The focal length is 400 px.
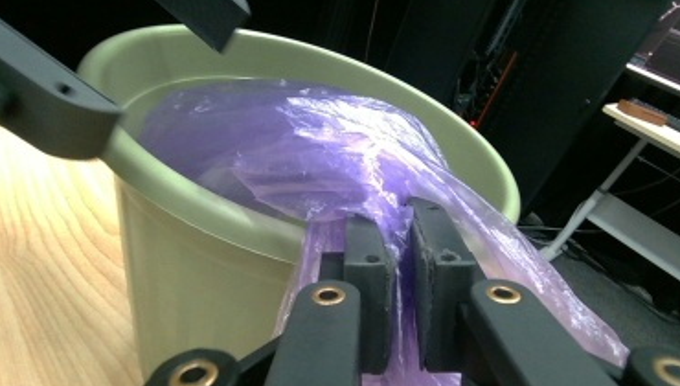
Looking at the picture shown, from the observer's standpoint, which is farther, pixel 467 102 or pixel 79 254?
pixel 467 102

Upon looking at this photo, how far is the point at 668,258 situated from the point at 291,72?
1.916m

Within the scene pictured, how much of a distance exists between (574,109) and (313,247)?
66.91 inches

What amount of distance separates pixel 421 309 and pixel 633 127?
4.892 feet

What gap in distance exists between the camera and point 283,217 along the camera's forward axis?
12.1cm

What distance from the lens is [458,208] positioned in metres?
0.124

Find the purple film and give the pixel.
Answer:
(337,153)

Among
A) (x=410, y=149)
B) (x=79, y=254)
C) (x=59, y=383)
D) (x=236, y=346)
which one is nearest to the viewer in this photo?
(x=410, y=149)

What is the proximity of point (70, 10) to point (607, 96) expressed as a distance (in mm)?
1753

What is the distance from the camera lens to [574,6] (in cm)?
159.4

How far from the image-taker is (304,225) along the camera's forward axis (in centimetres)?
11.8

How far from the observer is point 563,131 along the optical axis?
154.1cm

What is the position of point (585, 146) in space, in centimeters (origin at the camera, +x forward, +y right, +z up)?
(163.7, 103.6, 19.8)

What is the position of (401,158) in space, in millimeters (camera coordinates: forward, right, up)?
(126, 20, 11)

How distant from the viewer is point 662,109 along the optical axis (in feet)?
4.817

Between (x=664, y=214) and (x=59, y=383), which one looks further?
(x=664, y=214)

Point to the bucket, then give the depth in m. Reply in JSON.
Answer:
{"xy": [179, 280], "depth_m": 0.159}

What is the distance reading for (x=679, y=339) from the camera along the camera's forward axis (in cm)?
161.7

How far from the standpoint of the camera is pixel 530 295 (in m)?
0.066
